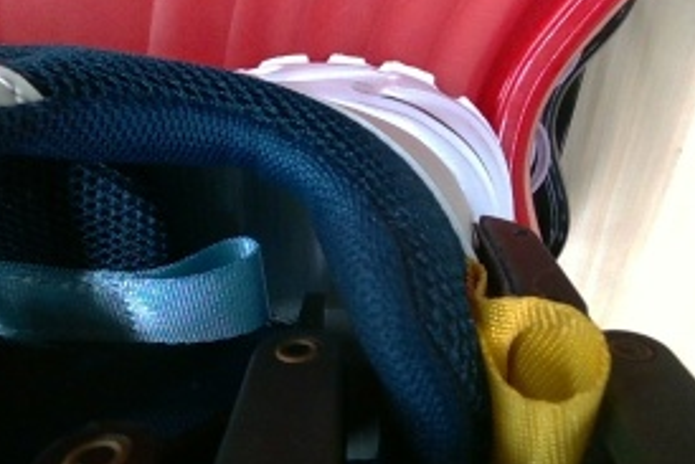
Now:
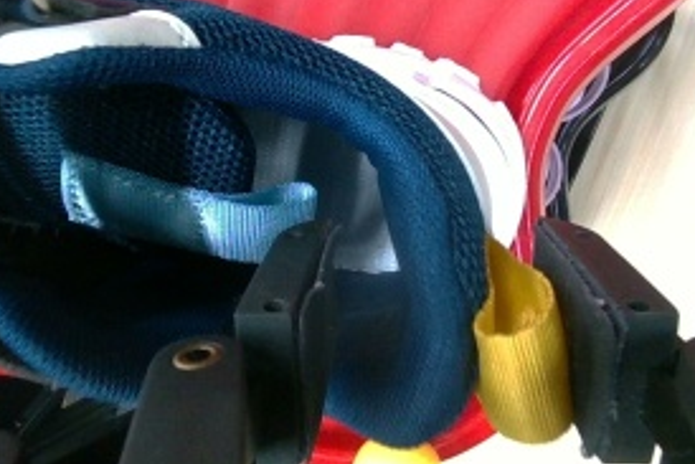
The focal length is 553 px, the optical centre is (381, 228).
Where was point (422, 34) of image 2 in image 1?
[373, 49]
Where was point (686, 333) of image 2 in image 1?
out of view
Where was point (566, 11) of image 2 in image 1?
[527, 0]
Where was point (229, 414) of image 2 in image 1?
on the gripper
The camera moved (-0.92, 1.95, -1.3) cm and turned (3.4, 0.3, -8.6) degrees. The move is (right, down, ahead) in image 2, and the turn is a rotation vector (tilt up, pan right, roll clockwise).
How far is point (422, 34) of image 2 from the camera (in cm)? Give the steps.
Match in image 1: (373, 49)
Lens distortion: small
With the camera's turn undone = (373, 49) rotated by (-3.4, -0.3, 8.6) degrees = (394, 85)
Disparity in y = 85 - 34 = 51 px
Pixels from centre = 85 - 228 = -143 px
Depth = (focal length * move down - pixels from centre * move ahead) / disparity = (553 * 1.95 - (-143) * (-1.3)) / 51 = (1078.35 - 185.9) / 51 = 892.45 / 51 = 17.5 cm
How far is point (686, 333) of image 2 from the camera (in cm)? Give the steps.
Match in image 1: out of view, so can't triangulate
Estimated depth: about 45.8 cm
